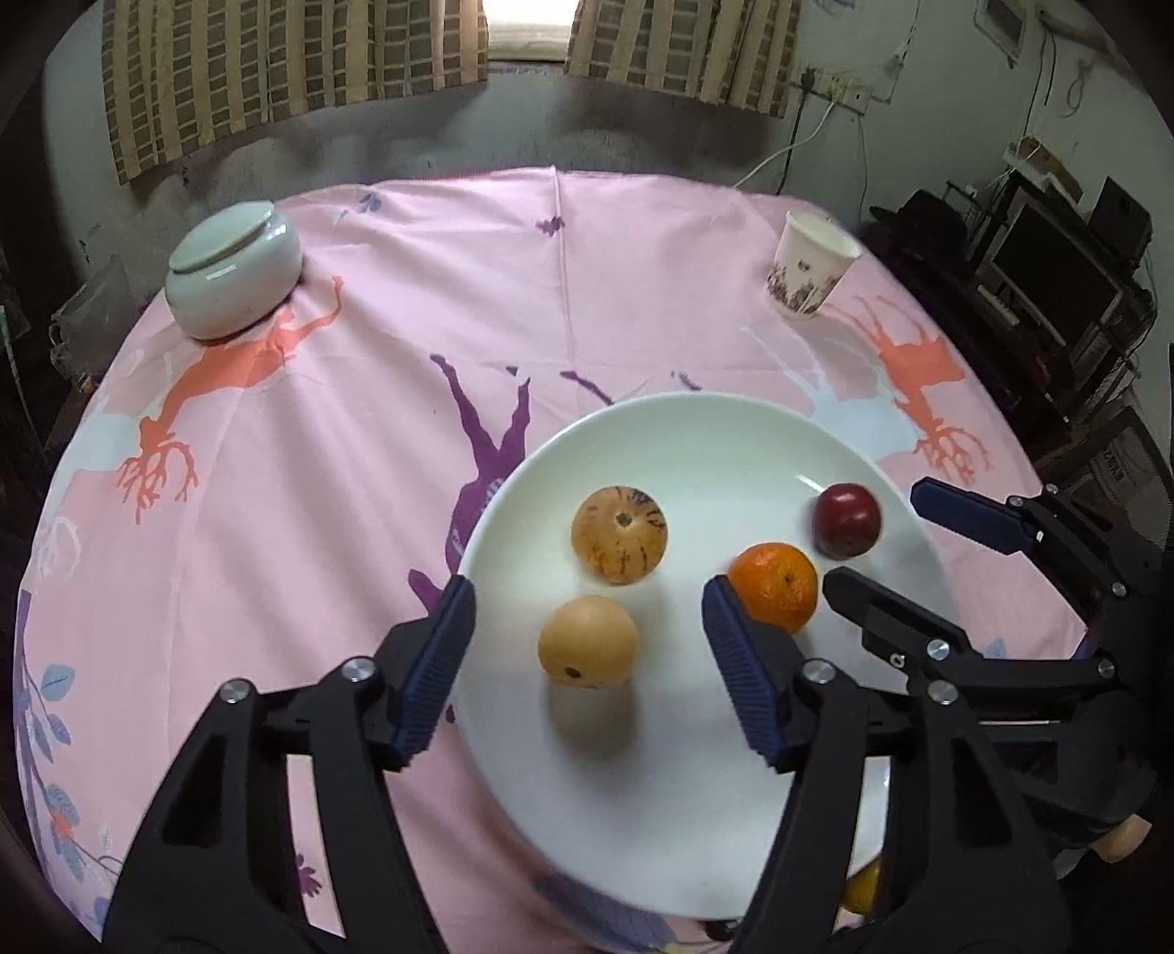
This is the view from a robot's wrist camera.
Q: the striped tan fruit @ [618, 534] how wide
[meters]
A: 0.041 meters
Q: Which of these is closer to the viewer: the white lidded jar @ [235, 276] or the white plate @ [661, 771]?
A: The white plate
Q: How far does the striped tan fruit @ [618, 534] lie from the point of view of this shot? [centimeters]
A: 18.2 centimeters
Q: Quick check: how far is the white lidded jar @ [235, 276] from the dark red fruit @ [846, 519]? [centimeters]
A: 44.5 centimeters
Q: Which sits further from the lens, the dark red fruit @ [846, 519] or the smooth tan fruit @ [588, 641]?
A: The dark red fruit
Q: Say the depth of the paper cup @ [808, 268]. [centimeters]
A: 31.3 centimeters
